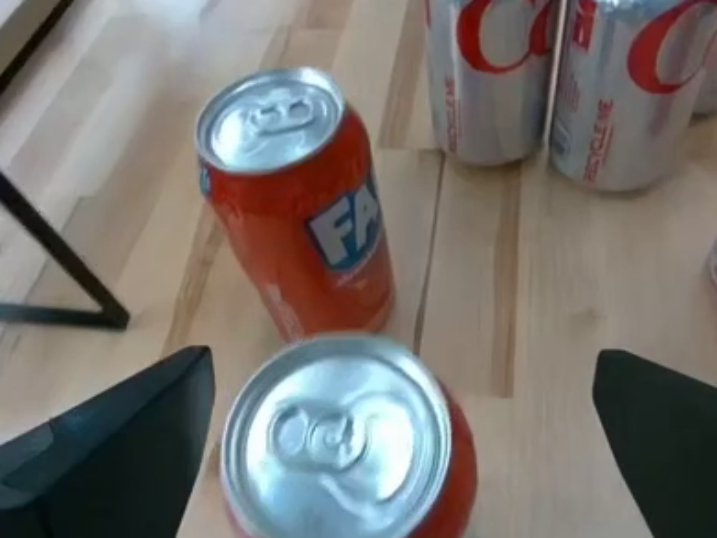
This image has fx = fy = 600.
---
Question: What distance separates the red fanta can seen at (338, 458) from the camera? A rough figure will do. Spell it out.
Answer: fourteen centimetres

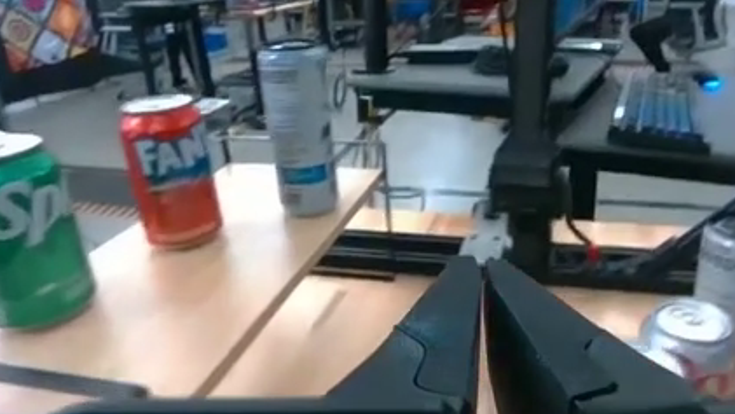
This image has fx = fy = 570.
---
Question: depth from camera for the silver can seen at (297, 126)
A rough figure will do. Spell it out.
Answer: fifty-one centimetres

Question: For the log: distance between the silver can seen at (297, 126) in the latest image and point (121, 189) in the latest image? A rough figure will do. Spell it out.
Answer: three hundred eighteen centimetres

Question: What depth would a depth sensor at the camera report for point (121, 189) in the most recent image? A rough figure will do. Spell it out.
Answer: three hundred thirty-nine centimetres

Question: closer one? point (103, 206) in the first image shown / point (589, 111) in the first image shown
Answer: point (589, 111) in the first image shown

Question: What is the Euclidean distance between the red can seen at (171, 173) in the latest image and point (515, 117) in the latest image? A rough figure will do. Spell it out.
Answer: thirty-five centimetres

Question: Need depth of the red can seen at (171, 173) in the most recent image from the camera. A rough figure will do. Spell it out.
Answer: forty-seven centimetres

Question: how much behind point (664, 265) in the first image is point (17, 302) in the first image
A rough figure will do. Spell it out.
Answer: five centimetres

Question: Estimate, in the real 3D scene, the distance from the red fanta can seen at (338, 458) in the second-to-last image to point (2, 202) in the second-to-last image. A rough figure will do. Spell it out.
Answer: eighteen centimetres

